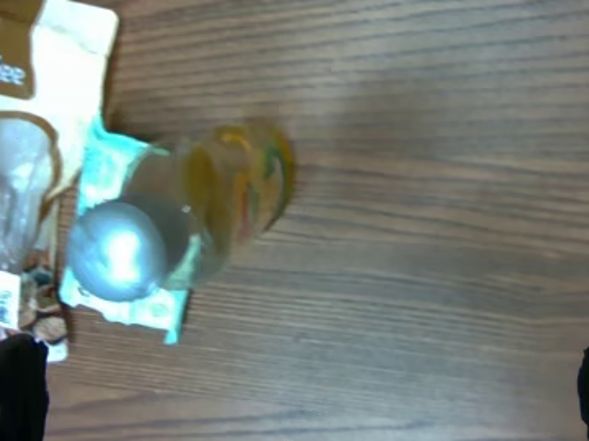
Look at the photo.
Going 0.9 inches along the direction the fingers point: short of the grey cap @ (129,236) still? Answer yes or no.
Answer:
Yes.
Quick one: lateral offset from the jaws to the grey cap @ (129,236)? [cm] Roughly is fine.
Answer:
6 to the left
